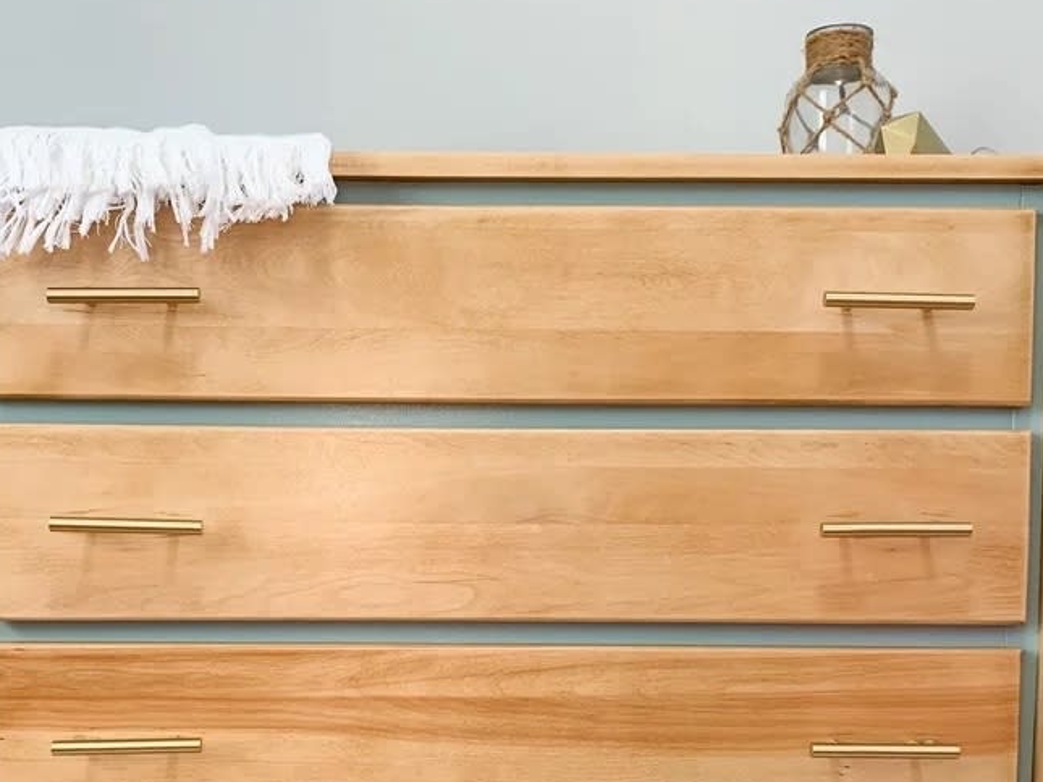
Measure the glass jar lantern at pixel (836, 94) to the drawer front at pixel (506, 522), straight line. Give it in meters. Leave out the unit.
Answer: 0.61
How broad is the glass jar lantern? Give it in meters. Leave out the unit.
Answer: 0.10
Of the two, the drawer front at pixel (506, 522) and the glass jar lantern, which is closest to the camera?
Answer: drawer front
